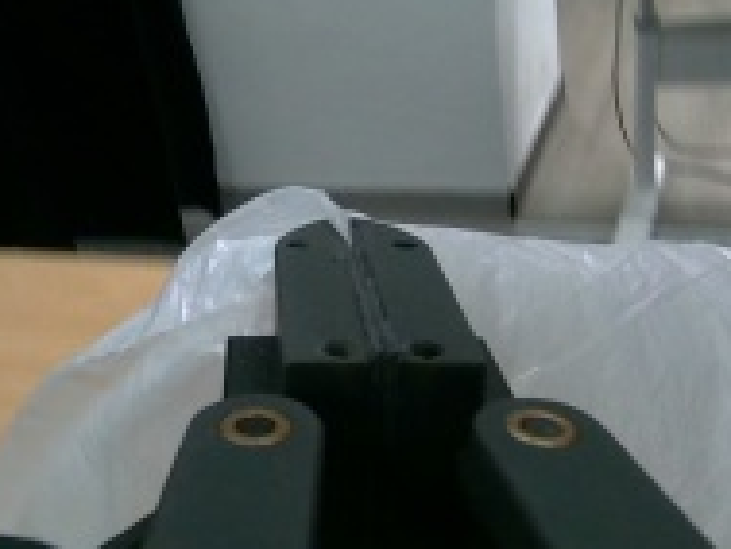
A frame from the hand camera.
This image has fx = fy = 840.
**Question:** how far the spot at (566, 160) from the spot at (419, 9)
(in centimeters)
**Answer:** Approximately 61.2 centimeters.

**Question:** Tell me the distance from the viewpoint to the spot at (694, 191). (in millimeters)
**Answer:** Roughly 1943 millimeters.

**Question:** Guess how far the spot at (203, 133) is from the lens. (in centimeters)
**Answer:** 203.1 centimeters.

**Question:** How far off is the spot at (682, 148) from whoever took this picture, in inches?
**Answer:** Around 83.9 inches.

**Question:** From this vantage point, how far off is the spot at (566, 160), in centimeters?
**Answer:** Looks like 215.6 centimeters.

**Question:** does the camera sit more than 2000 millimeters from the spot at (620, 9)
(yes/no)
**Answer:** Yes

